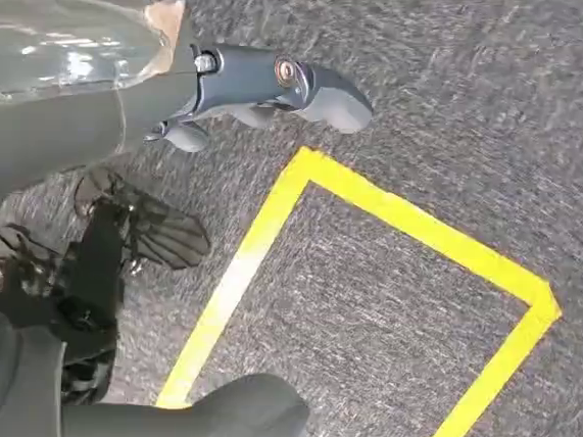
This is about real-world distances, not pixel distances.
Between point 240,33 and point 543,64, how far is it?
~13.4 inches.

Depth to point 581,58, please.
~19.7 inches.

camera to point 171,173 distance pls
~20.6 inches.

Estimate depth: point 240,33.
~19.0 inches.

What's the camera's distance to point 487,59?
~19.7 inches.

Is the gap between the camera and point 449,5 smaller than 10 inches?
No.

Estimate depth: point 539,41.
~19.4 inches.

